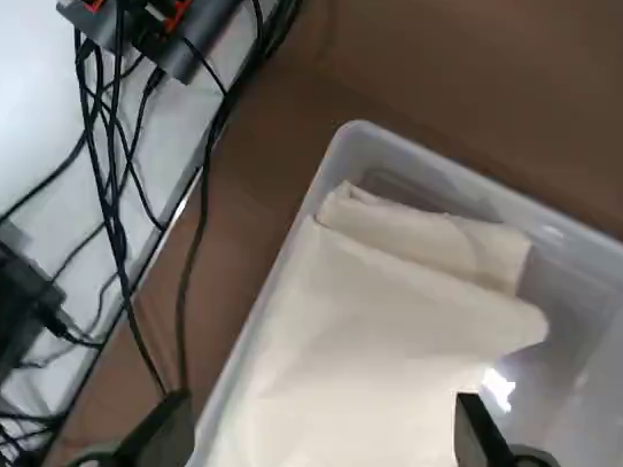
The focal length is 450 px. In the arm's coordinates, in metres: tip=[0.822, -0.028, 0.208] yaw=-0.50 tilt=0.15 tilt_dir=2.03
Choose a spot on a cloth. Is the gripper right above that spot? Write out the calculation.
Cloth: pixel (391, 311)
Spot straight below the gripper: (366, 330)
Error right in the image ≈ 0.016 m
Error up in the image ≈ 0.012 m
Image right, in the arm's axes = (cos(yaw), sin(yaw)) = (cos(-0.50), sin(-0.50)) = (0.878, -0.479)
Image up, in the arm's axes = (-sin(yaw), cos(yaw)) = (0.479, 0.878)
Move = error right · image right + error up · image up = 0.016 · (0.878, -0.479) + 0.012 · (0.479, 0.878) = (0.020, 0.003) m
New position = tip + move = (0.822, -0.028) + (0.020, 0.003) = (0.842, -0.025) m
Length of the move = √(0.020² + 0.003²) = 0.02022 m
Lined up (within 0.02 m)? 0.02022 ≥ 0.02, so no
